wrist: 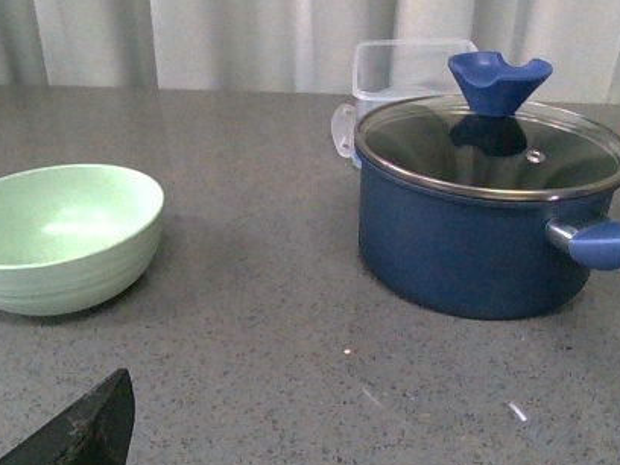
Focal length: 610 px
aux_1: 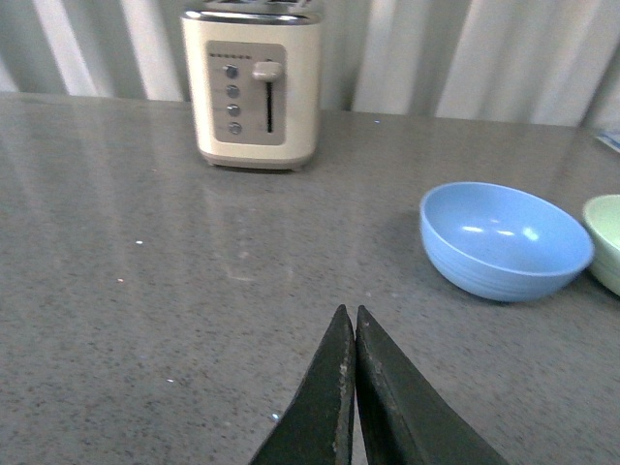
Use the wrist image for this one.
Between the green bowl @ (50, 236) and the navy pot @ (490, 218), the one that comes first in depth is the navy pot.
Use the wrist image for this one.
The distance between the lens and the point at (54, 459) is 76 millimetres.
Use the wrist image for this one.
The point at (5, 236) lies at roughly 406 millimetres from the camera.
